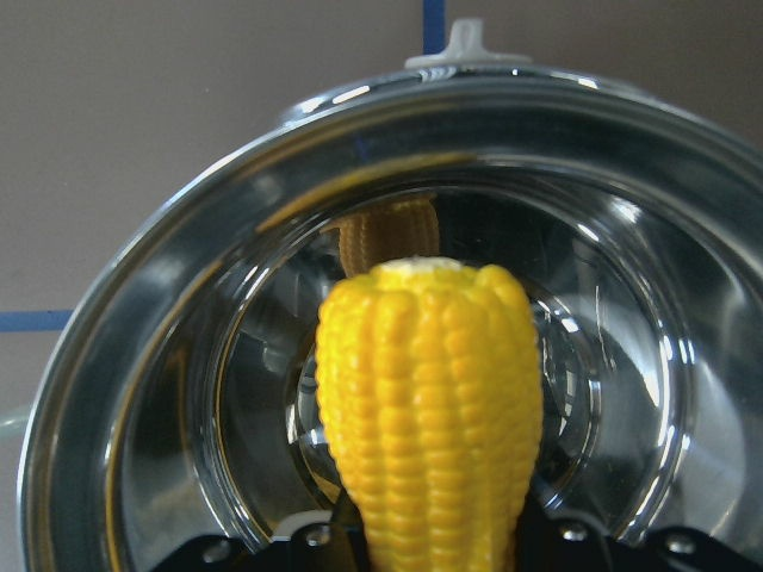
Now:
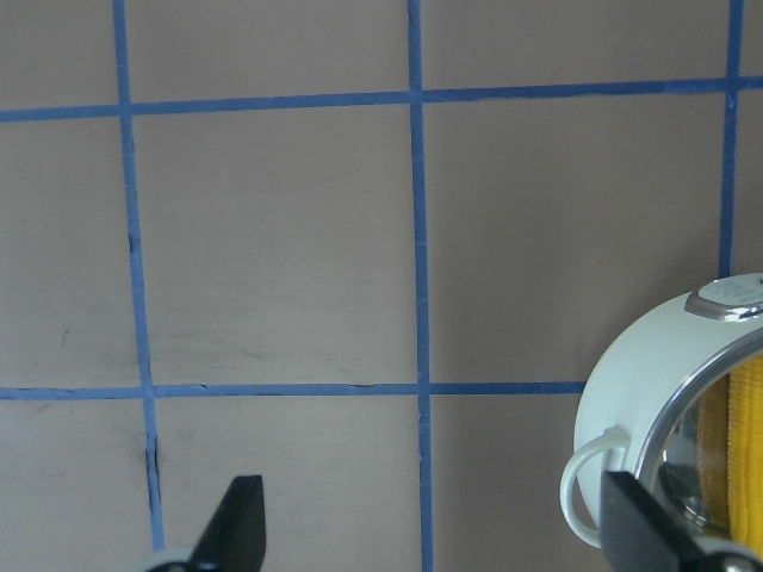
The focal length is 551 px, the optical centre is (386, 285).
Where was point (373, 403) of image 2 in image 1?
out of view
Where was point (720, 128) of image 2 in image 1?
out of view
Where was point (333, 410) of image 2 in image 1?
out of view
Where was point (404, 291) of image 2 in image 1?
out of view
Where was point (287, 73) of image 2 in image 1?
out of view
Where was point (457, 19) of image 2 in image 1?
out of view
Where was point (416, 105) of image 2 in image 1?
out of view
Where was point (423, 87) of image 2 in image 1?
out of view
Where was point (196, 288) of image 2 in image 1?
out of view
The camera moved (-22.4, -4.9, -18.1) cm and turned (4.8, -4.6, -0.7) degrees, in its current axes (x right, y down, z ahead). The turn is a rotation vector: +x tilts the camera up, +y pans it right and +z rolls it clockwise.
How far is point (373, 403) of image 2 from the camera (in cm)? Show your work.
In image 1: out of view, so can't triangulate
Depth by eye ≈ 46.4 cm
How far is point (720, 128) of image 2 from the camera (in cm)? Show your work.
In image 1: out of view, so can't triangulate
Depth by eye ≈ 42.3 cm
